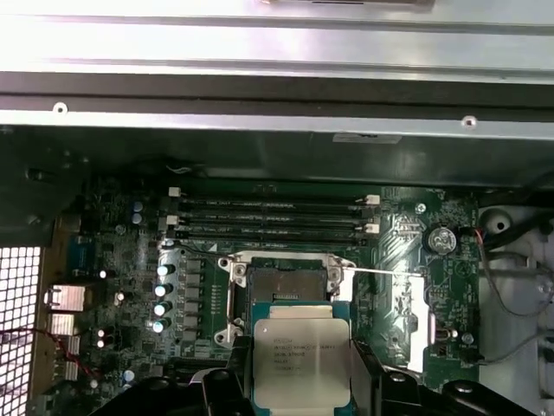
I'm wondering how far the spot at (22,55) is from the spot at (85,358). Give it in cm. Approximately 26.9 centimetres
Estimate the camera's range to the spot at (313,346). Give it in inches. Approximately 5.9 inches
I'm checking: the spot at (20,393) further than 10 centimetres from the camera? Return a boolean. True
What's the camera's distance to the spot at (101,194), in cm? Approximately 26.6 centimetres
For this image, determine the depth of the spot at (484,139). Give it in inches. Approximately 4.5 inches
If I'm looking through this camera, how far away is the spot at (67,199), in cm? Approximately 21.4 centimetres
